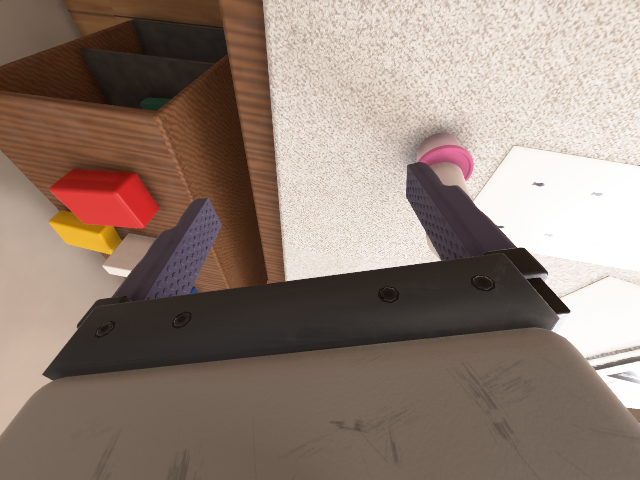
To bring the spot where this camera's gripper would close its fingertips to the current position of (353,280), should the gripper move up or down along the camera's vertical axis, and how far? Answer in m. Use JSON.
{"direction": "down", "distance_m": 0.035}

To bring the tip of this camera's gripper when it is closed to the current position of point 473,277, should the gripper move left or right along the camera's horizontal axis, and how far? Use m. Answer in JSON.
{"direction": "right", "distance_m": 0.042}

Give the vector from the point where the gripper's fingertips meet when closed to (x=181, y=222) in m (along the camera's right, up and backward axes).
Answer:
(-0.062, -0.016, 0.020)

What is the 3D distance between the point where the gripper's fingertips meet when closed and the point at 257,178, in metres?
0.542

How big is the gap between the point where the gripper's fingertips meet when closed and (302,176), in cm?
45.4

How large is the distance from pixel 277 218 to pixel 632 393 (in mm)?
1836

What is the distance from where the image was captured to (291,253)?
2.678 feet

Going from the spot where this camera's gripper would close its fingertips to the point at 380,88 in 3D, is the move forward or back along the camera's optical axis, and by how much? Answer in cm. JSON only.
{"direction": "forward", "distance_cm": 28.1}

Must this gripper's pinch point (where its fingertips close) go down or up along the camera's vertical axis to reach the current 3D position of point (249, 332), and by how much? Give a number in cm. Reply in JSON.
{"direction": "down", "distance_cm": 4.6}

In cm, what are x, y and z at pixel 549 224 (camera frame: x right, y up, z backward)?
(51.4, 3.5, -58.7)

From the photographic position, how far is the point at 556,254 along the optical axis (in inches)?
25.71

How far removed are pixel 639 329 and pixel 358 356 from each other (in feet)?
4.373

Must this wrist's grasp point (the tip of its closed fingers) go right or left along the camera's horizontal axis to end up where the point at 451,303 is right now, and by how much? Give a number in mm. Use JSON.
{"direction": "right", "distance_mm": 35}

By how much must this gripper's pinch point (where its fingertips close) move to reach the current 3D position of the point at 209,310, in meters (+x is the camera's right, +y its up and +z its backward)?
(-0.021, -0.042, 0.085)

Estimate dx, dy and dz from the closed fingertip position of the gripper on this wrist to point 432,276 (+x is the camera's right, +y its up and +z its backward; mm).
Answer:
(34, -34, 89)

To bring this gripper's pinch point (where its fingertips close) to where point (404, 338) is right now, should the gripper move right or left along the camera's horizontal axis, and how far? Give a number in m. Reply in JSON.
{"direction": "right", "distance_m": 0.024}

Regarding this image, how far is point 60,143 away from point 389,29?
0.785 meters

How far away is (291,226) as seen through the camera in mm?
721

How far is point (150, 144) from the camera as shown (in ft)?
1.988

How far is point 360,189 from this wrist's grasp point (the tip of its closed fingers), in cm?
46.1
